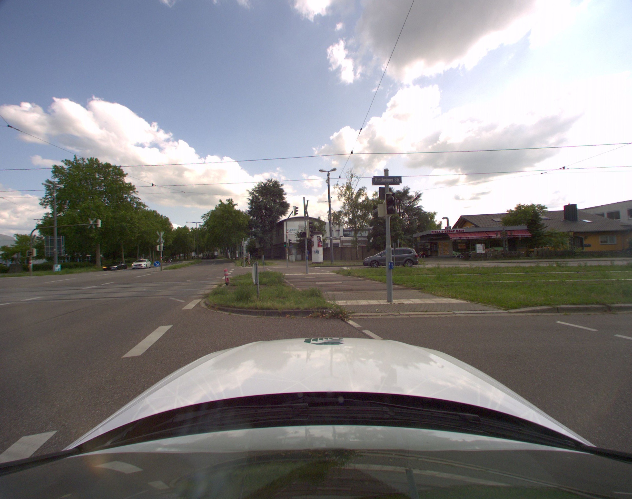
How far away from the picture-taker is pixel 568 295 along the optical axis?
20.0ft

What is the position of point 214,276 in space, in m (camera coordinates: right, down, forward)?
(-7.45, 1.97, 16.57)

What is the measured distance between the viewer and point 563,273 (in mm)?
11965

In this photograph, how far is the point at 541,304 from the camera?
214 inches

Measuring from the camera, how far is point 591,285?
26.7 feet

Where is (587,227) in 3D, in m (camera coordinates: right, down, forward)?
(37.64, -2.90, 33.37)

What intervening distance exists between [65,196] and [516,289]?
52913 mm

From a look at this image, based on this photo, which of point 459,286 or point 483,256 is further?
point 483,256

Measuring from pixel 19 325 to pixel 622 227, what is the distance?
55.3 m

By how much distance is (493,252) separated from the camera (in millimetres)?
27835

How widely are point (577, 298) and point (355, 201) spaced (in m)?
29.5

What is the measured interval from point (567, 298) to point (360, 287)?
19.0 ft

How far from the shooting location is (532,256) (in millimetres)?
27939

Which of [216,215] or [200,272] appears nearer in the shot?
[200,272]

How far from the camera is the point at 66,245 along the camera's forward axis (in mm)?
38490

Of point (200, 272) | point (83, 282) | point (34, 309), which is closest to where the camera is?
point (34, 309)

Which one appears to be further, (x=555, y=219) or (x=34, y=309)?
(x=555, y=219)

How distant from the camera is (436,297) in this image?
22.9ft

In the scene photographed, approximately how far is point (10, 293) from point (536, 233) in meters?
46.3

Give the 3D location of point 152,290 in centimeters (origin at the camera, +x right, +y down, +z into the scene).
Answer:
(-779, 192, 1097)

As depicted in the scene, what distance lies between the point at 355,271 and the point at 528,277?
28.3 feet

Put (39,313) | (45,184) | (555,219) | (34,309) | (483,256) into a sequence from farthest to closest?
(555,219), (45,184), (483,256), (34,309), (39,313)

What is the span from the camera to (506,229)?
30930 mm
